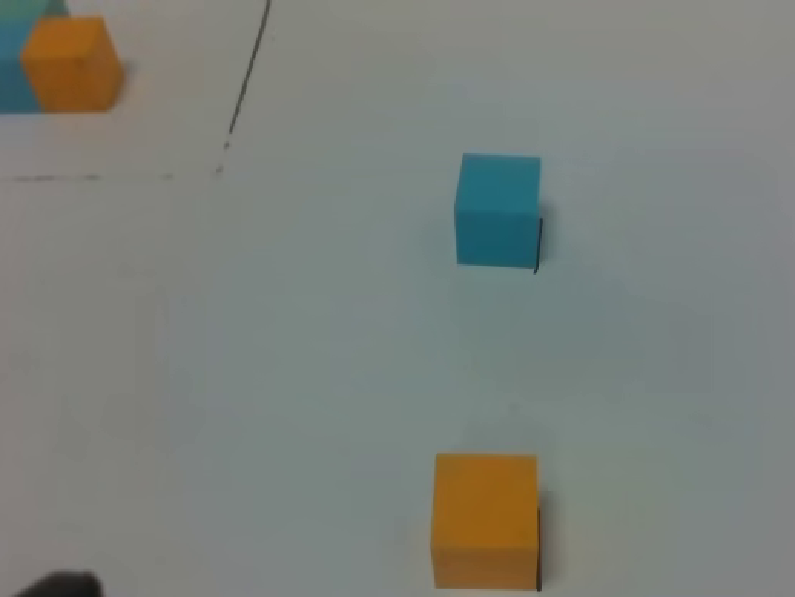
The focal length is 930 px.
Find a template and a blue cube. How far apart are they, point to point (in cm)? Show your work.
Template: pixel (45, 60), depth ≈ 55.0 cm
Blue cube: pixel (496, 207), depth ≈ 46.4 cm
Offset in the image plane ≈ 27.8 cm
Depth offset = 55.0 - 46.4 = 8.6 cm
Total distance = √(offset in the image plane² + depth offset²) = √(27.8² + 8.6²) = 29.1 cm
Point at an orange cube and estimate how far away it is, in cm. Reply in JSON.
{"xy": [487, 519], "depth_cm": 35.9}
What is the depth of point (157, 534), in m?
0.399
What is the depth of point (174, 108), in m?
0.582
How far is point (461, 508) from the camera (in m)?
0.362
